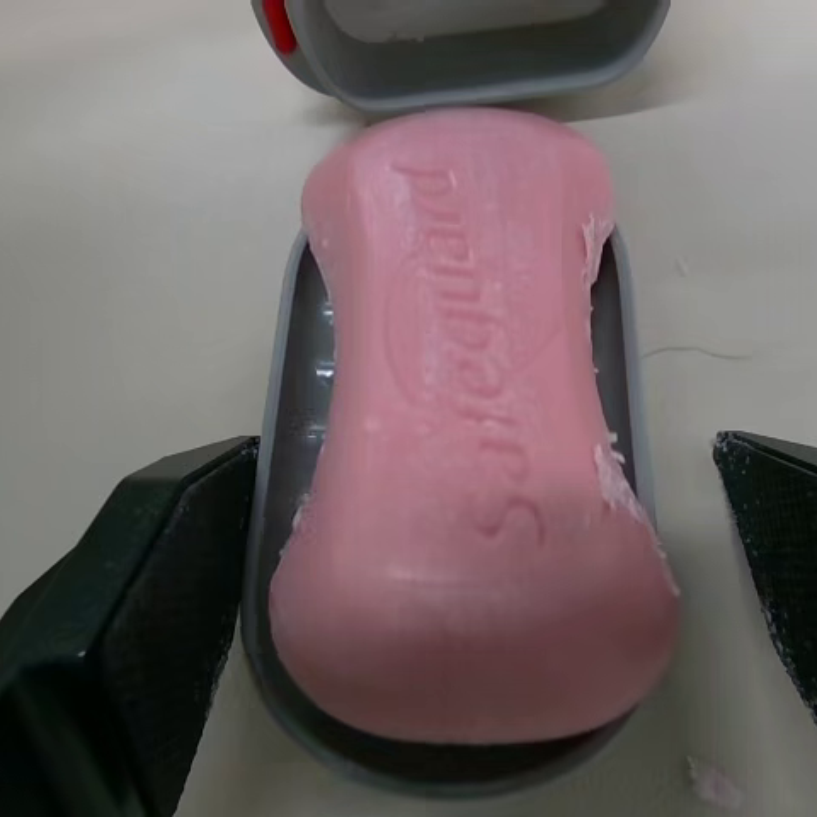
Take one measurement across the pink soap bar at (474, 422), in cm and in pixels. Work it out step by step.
Actual span ≈ 8.2 cm
Edge pixels: (474, 111), (474, 742)
Apparent span = 742 - 111 = 631 px
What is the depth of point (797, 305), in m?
0.104
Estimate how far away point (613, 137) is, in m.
0.119
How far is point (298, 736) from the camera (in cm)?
8.1
